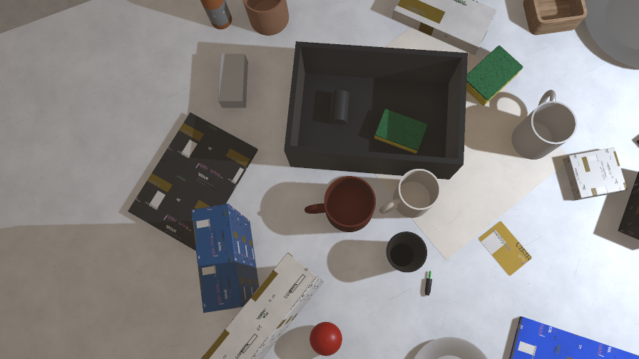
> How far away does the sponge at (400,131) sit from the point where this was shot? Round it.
39 in
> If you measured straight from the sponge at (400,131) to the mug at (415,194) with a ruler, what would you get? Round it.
5 in
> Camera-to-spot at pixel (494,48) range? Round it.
42 in
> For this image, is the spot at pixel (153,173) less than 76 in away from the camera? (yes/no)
Yes
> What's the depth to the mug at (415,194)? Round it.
39 in
